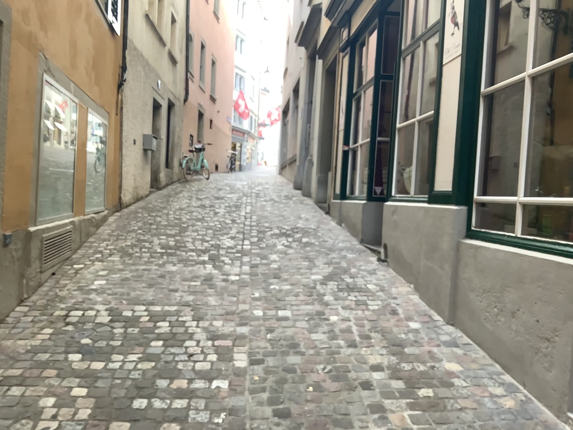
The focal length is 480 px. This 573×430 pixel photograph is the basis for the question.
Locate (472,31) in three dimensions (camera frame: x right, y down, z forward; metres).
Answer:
(1.34, -1.29, 3.38)

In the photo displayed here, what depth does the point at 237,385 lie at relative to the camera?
2.55m

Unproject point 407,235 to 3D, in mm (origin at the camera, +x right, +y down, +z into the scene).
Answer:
(1166, 185, 4480)

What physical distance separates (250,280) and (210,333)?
1.24m

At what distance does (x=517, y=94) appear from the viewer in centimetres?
319

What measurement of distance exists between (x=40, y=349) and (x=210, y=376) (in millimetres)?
1089

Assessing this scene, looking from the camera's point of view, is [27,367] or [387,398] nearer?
[387,398]

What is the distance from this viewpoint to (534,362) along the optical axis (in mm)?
2500

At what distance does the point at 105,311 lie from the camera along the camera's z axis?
353 cm

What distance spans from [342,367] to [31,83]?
299 centimetres

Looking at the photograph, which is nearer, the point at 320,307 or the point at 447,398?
the point at 447,398

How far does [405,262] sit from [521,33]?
7.13 feet

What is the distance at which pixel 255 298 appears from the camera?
3924mm

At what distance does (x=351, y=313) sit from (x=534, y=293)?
4.60 feet

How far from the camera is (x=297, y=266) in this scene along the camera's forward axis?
16.1 ft

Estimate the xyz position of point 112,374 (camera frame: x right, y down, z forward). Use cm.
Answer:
(-92, 86, 262)

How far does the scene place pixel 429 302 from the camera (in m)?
3.82

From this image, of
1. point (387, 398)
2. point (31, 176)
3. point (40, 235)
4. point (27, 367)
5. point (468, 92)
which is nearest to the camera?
point (387, 398)

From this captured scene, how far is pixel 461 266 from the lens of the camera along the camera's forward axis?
11.0ft

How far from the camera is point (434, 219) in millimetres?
3789

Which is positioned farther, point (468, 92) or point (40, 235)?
point (40, 235)

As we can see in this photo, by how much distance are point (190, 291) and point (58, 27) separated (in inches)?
102

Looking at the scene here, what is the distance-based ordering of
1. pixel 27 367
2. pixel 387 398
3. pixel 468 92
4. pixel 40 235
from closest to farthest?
pixel 387 398, pixel 27 367, pixel 468 92, pixel 40 235
